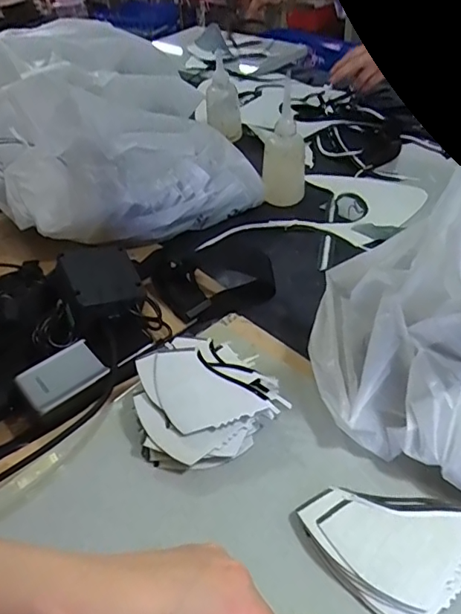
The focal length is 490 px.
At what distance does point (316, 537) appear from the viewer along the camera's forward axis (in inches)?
12.59

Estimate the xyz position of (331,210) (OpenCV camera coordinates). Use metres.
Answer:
(0.146, -0.140, 0.705)

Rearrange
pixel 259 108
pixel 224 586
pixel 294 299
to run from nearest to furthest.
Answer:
pixel 224 586
pixel 294 299
pixel 259 108

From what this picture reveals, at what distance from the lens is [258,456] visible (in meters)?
0.38

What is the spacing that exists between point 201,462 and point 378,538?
135 millimetres

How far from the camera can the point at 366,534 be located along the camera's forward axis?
1.036 ft

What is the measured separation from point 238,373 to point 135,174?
12.73 inches

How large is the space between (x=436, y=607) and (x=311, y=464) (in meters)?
0.12

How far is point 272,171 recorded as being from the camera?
70.5cm

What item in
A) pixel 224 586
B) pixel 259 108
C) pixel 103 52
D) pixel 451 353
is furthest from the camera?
pixel 259 108

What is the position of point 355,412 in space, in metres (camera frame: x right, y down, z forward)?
(0.092, 0.079, 0.360)

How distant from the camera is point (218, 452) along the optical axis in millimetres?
368

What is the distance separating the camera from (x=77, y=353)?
0.46 meters

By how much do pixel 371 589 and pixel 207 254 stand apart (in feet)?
1.36

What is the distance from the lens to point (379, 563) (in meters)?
0.30

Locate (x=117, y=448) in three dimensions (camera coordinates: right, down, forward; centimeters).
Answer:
(-9.0, 11.3, 38.6)

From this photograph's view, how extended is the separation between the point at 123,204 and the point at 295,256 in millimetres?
227

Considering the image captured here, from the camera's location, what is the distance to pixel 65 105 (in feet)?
2.02

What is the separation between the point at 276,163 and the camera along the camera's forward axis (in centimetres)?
69.9

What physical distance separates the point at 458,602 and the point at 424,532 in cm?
4.1

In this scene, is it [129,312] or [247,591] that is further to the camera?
[129,312]

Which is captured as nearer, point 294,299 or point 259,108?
point 294,299

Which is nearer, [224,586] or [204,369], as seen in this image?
[224,586]
